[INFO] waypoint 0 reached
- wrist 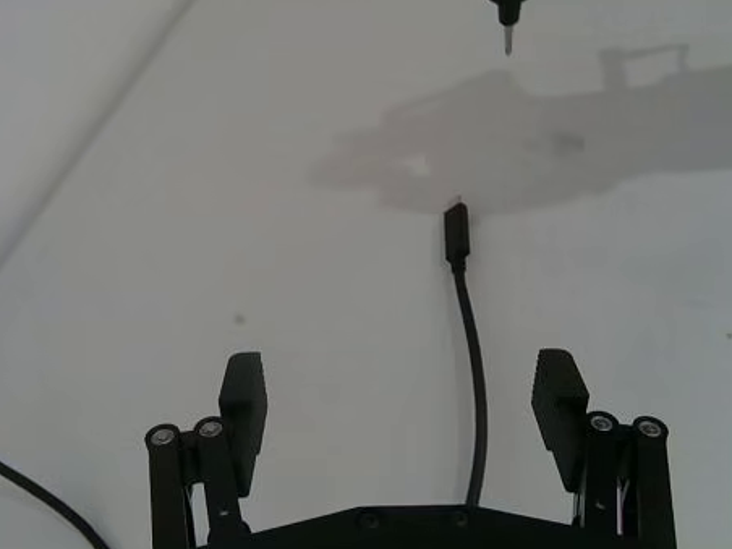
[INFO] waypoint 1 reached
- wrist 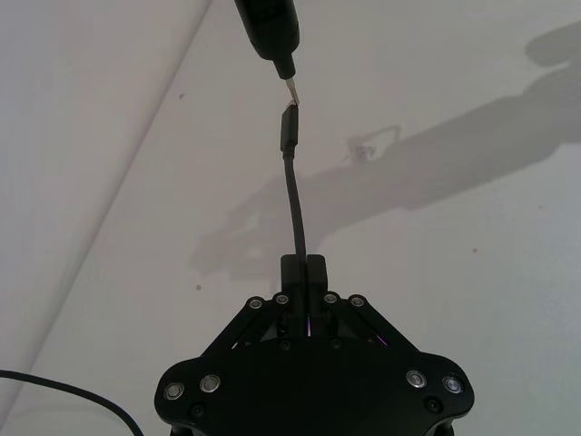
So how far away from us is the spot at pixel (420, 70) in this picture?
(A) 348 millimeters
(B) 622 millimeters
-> A
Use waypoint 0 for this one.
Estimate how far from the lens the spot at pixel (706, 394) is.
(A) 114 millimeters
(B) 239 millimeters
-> B
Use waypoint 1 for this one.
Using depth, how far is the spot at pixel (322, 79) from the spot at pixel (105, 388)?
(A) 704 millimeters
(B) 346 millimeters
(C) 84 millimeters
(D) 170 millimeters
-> B
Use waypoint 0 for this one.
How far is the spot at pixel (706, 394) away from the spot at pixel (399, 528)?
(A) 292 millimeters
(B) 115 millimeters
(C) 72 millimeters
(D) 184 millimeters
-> D
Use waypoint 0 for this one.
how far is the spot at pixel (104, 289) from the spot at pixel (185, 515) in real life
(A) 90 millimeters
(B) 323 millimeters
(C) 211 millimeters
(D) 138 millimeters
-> C
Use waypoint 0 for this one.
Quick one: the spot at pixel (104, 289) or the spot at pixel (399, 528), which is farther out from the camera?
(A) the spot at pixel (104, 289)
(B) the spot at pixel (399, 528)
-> A
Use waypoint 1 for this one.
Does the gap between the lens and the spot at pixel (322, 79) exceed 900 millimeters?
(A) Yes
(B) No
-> B
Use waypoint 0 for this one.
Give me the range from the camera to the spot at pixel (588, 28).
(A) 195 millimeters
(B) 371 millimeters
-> B
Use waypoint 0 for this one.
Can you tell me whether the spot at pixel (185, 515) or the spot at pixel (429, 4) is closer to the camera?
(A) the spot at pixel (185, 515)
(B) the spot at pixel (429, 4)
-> A
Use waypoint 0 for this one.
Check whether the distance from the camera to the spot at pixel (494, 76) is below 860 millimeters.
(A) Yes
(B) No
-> A
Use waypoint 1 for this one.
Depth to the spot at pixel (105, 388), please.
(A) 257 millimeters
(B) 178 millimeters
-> A
